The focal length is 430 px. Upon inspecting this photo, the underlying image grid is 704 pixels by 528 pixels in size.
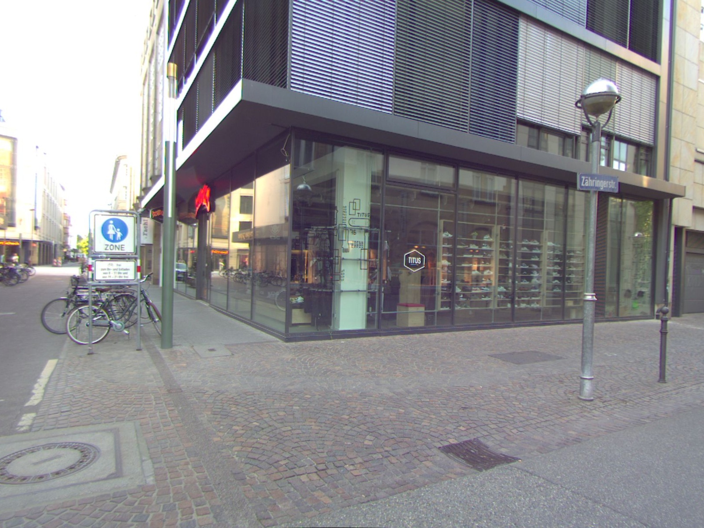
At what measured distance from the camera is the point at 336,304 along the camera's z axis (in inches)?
356

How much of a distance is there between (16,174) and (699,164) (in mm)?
70424

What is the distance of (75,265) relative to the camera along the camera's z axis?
21.1ft

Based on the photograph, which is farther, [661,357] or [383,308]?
[383,308]

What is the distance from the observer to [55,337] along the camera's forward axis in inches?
309

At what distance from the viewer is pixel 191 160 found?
11.2 meters

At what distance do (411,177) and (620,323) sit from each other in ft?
24.4

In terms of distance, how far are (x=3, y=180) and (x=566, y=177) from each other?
6769 cm

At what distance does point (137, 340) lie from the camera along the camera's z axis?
719 cm

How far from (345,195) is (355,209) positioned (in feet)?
1.18

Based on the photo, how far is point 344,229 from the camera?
29.7 feet

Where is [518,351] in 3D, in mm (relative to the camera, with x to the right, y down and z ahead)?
(2949, 1495, 7803)

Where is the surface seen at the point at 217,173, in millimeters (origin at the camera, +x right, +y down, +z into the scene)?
(-3921, -2526, 12437)

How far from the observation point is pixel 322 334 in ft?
26.9

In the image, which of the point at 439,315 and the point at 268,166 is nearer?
the point at 439,315

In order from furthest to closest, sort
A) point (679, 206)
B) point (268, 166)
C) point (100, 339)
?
1. point (679, 206)
2. point (268, 166)
3. point (100, 339)

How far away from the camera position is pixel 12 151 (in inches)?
2193

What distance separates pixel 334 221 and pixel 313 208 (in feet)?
34.0

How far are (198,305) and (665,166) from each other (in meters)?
15.8

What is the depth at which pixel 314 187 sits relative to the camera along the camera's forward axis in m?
13.6

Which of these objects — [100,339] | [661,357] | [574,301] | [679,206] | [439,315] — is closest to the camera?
[100,339]

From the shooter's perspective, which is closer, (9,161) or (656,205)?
(656,205)

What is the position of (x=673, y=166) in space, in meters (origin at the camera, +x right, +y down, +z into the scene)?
(11.14, -3.24, 15.44)
